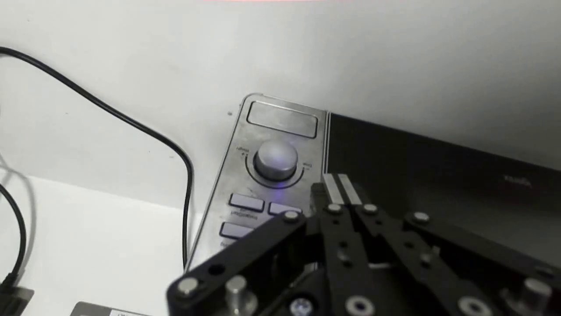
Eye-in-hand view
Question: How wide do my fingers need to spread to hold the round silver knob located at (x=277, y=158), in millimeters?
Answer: 32 millimeters

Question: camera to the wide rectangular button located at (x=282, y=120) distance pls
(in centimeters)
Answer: 25.5 centimeters

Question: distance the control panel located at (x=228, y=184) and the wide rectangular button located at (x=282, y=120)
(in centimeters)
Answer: 7.9 centimeters

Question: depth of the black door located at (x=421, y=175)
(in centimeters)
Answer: 24.9 centimeters

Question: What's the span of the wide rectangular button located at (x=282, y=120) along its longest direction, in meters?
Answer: 0.059 meters

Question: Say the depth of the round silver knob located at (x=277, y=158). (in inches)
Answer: 8.6 inches

